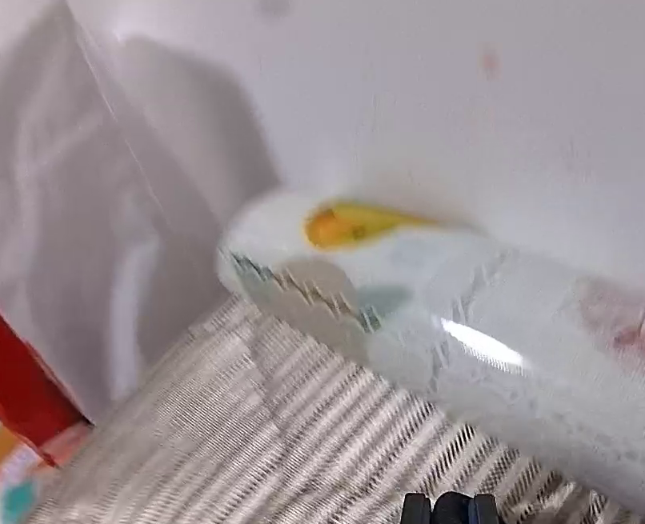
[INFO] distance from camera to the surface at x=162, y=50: 0.215 metres
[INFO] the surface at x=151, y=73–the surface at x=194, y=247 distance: 0.089 metres
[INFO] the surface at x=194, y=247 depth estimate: 0.242 metres
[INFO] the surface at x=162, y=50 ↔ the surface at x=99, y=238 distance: 0.092 metres
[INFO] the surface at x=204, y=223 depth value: 0.239 metres
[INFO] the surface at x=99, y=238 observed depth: 0.228 metres
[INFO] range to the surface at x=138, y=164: 0.223 metres
